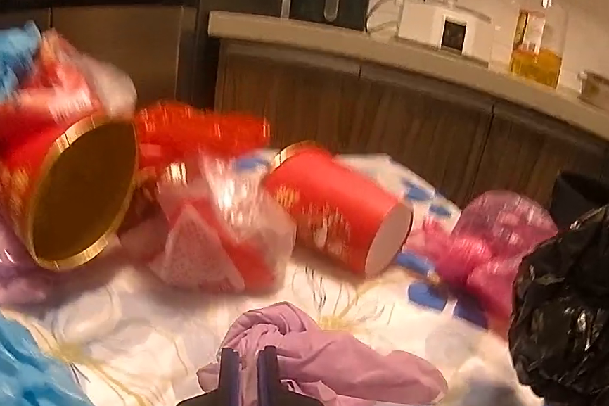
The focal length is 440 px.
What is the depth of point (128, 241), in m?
0.25
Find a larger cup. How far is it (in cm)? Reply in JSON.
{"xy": [84, 191], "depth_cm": 22.6}
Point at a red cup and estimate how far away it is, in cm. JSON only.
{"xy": [337, 211], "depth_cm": 25.3}
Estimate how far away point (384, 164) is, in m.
0.58
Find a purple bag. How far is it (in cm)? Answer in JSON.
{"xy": [323, 362], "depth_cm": 12.6}
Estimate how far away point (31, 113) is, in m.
0.20
